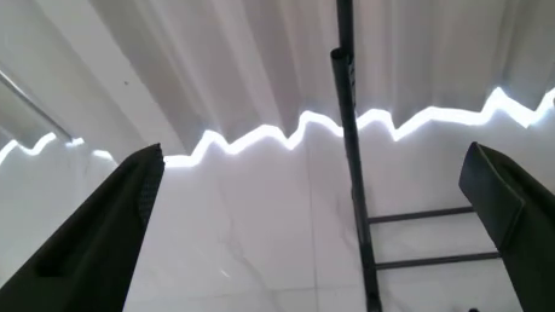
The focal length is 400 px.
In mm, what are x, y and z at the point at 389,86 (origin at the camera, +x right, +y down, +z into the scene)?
(373, -230, 1304)

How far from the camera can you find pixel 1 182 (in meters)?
1.555

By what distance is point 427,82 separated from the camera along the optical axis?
4.325 feet

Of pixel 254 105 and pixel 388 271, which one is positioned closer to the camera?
pixel 388 271

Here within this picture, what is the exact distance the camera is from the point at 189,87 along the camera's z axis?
133.2cm

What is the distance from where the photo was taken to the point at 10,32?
112.7cm

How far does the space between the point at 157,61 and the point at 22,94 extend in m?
0.533

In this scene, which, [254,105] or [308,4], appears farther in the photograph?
[254,105]

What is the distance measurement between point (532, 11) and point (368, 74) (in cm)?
48.6

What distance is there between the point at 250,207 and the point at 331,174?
286mm

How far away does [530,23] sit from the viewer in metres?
1.140

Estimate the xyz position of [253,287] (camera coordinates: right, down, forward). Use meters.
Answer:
(-0.071, 0.390, 1.157)

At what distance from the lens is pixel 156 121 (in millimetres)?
1426

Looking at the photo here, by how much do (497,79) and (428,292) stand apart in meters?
0.760

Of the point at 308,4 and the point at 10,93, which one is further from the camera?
the point at 10,93

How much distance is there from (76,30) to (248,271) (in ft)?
2.790

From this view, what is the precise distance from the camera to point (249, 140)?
1.418 m

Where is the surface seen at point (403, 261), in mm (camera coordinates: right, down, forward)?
(358, 301, 1104)

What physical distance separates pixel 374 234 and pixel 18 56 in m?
1.209

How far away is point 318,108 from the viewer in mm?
1391

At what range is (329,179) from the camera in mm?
1284
